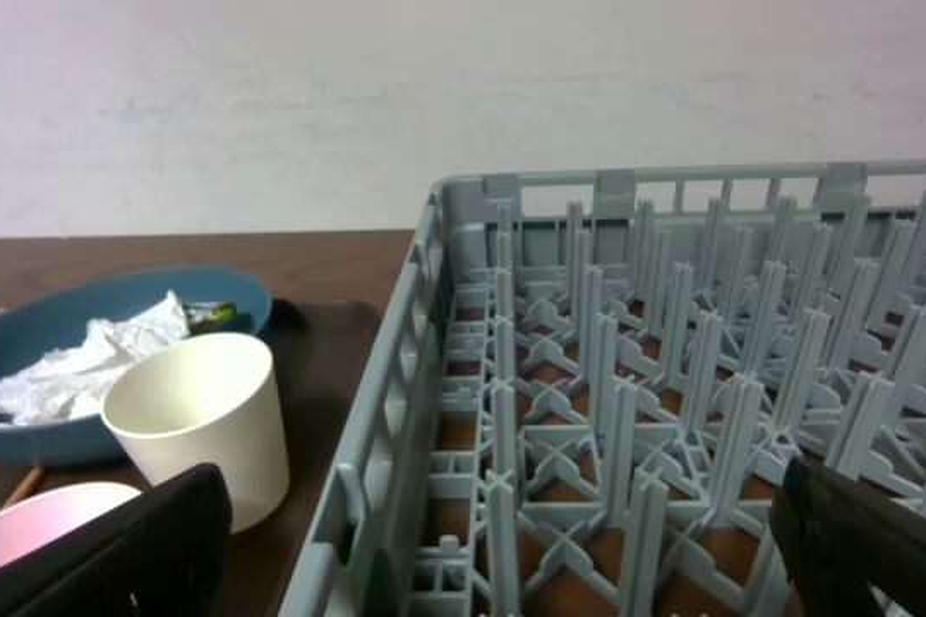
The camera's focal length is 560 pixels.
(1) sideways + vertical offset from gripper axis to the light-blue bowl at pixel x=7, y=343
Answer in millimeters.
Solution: It's 336 mm left and 110 mm down.
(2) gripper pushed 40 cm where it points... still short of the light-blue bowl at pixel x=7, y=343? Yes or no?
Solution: No
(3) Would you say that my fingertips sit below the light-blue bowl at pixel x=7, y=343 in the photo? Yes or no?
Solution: Yes.
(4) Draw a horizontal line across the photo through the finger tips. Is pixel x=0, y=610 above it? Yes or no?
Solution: No.
